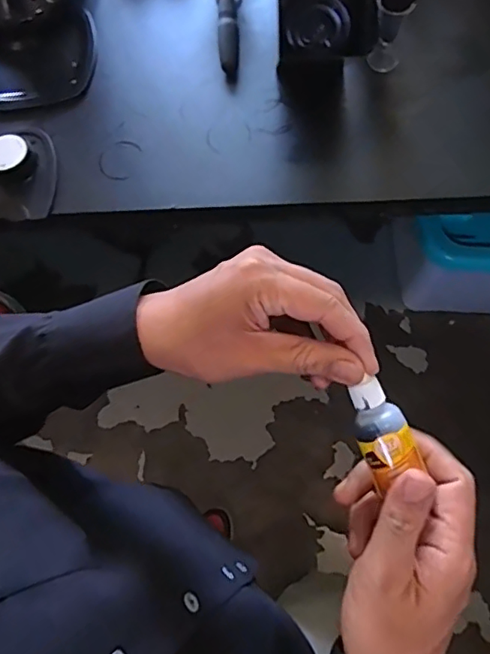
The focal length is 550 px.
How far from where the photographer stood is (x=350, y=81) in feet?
2.51

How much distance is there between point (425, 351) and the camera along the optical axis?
1.58 meters

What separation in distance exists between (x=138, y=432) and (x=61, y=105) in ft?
3.26

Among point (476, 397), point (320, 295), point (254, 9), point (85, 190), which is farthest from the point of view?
point (476, 397)

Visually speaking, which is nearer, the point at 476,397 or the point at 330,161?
the point at 330,161

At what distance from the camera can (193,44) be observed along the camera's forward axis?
0.79m

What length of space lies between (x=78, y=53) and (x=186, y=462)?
41.56 inches

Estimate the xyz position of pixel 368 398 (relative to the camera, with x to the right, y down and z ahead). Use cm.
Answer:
(7.1, 3.8, 32.6)

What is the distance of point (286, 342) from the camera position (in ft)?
1.07

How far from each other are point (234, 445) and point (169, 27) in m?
1.08

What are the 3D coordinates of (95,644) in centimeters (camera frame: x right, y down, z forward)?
(-6.8, 14.1, 27.9)

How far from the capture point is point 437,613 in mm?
315

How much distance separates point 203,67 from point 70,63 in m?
0.23

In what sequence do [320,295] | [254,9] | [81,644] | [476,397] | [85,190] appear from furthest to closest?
1. [476,397]
2. [254,9]
3. [85,190]
4. [320,295]
5. [81,644]

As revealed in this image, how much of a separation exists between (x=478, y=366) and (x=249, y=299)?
4.685ft

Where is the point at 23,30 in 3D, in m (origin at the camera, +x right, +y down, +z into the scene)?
(-0.350, -0.468, 0.812)

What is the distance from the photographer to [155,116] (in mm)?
768

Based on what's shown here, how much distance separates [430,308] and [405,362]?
0.554 ft

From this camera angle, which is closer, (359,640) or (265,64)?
(359,640)

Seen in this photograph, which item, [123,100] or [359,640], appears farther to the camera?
[123,100]

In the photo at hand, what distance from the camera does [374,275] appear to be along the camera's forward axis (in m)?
1.67

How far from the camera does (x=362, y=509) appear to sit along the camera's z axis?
0.37 m

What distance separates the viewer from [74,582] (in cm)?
30.0
